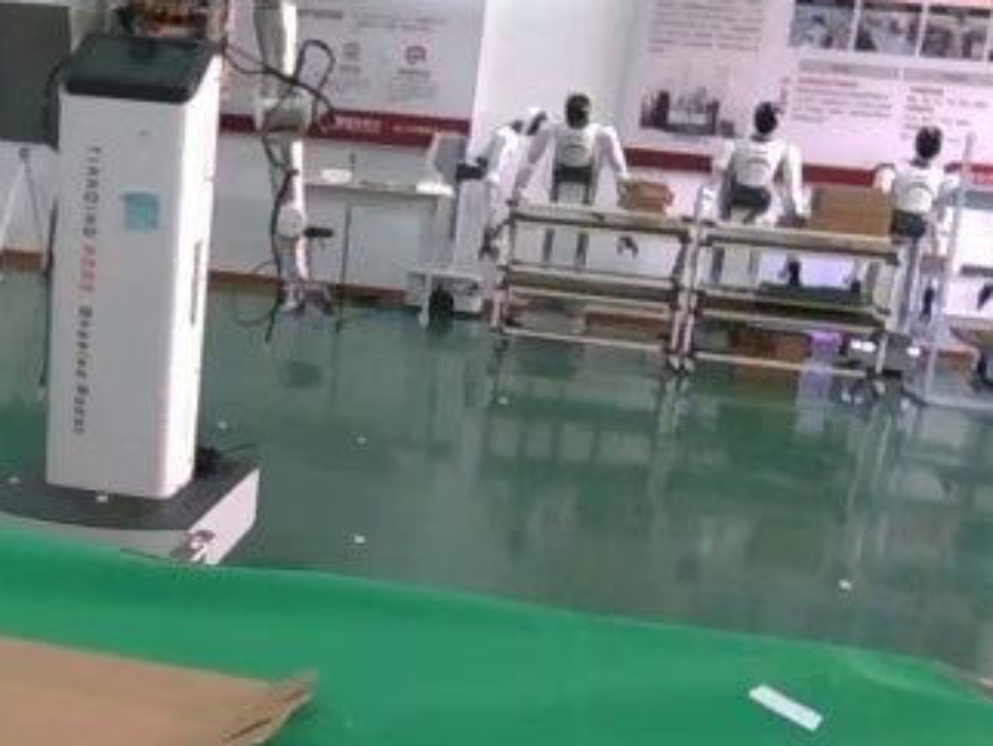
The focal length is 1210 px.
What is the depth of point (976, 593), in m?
3.266
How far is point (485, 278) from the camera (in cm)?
626.9
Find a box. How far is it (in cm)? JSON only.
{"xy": [843, 211], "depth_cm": 570.3}
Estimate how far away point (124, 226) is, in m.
2.501
